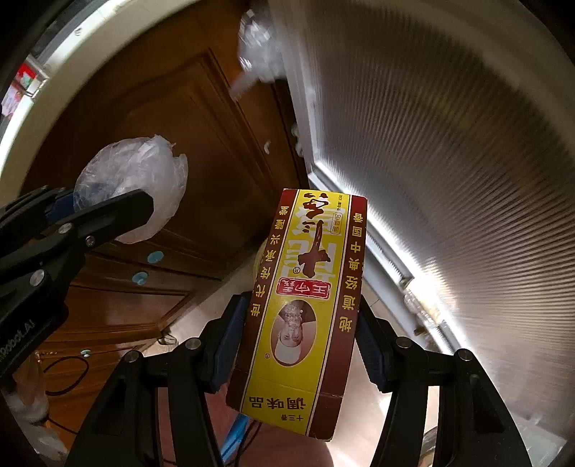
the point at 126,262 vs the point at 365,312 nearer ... the point at 365,312
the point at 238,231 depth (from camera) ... 0.586 m
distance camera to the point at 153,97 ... 0.159 m
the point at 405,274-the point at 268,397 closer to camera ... the point at 268,397
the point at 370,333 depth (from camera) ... 0.089 m
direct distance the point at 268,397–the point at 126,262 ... 0.394 m
